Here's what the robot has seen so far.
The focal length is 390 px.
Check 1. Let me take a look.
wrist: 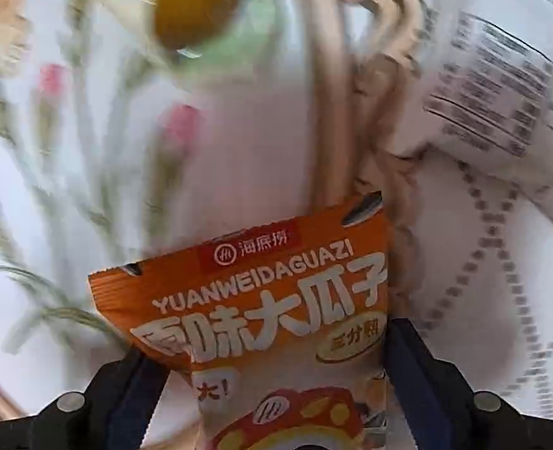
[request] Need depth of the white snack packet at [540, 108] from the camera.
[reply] 9.2 cm.
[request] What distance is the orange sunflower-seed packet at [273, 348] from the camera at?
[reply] 8.7 cm.
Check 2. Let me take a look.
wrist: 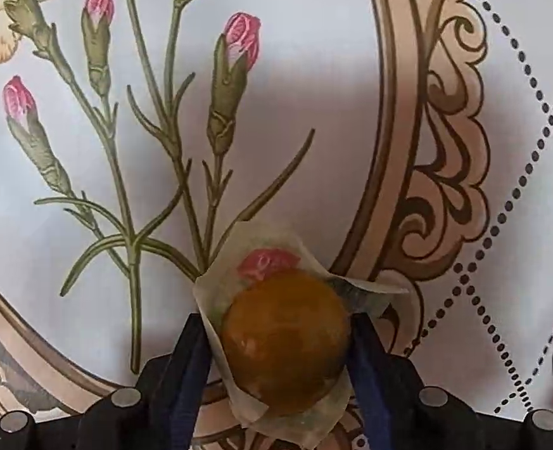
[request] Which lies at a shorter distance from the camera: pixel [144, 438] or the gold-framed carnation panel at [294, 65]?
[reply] Pixel [144, 438].
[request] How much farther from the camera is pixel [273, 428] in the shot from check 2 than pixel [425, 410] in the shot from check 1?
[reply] 2.7 cm.
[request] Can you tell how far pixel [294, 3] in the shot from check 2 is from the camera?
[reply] 8.9 cm.
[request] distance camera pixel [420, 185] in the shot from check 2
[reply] 10.4 cm.
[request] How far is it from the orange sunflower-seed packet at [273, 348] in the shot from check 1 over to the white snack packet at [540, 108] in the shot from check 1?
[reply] 10.0 cm.
